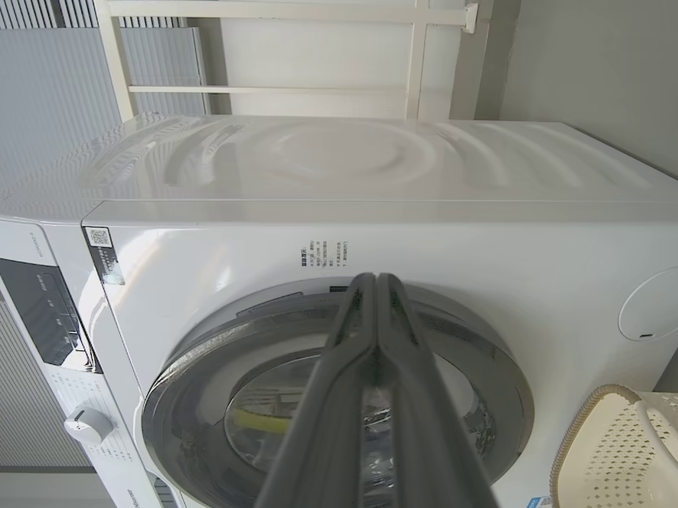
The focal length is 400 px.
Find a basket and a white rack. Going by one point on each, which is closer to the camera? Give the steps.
Basket: at (627, 457), depth ≈ 50.1 cm
White rack: at (420, 15), depth ≈ 100.1 cm
Comparison: 50.1 < 100.1
Answer: basket
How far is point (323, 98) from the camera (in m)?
1.151
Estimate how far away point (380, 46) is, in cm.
108.6
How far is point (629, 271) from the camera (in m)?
0.393
